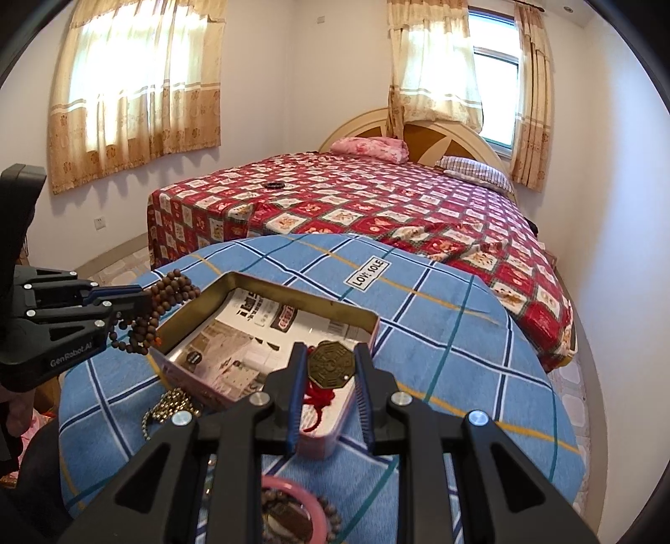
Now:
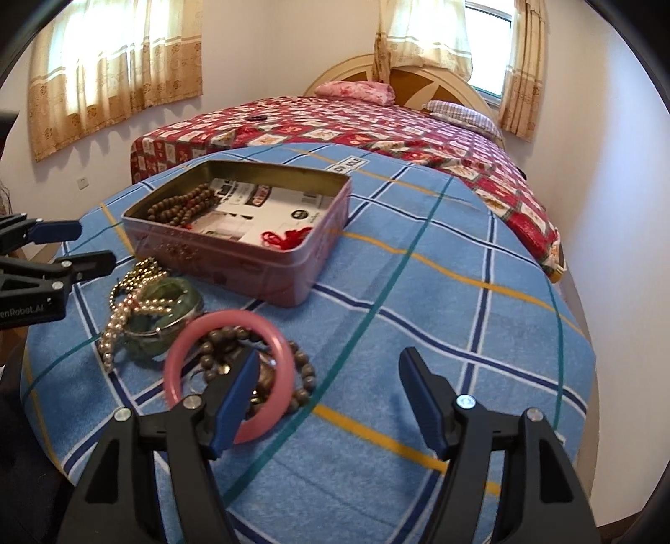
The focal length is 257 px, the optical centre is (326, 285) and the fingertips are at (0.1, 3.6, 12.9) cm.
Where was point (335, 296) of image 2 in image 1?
[358, 450]
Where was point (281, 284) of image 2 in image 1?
[311, 447]
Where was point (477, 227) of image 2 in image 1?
[494, 348]
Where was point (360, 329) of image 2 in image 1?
[380, 483]
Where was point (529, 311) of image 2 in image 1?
[530, 445]
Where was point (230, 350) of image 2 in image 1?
[272, 505]
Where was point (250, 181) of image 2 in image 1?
[275, 299]
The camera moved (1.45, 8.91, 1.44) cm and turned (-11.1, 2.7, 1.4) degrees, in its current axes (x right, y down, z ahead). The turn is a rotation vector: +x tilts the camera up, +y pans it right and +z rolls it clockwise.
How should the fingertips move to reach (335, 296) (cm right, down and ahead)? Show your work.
Match in image 1: (358, 450)
Lens distortion: too large to triangulate
Depth ≈ 18.7 cm
Right of the camera = (x − centre x) × depth ÷ focal length = (335 − 326) × 18.7 ÷ 257 = 0.7 cm
Down from the camera = (y − centre y) × depth ÷ focal length = (296 − 285) × 18.7 ÷ 257 = 0.8 cm
Offset = (right, down, depth) − fingertips = (0.7, 0.8, 18.7) − (0.1, 3.6, 12.9) = (0.6, -2.8, 5.8) cm
Between the fingers? no
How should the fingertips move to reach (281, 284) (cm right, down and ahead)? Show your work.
Match in image 1: (311, 447)
Lens distortion: too large to triangulate
Depth ≈ 16.5 cm
Right of the camera = (x − centre x) × depth ÷ focal length = (281 − 326) × 16.5 ÷ 257 = -2.9 cm
Down from the camera = (y − centre y) × depth ÷ focal length = (284 − 285) × 16.5 ÷ 257 = -0.1 cm
Offset = (right, down, depth) − fingertips = (-2.9, -0.1, 16.5) − (0.1, 3.6, 12.9) = (-3.0, -3.7, 3.6) cm
Between the fingers? no
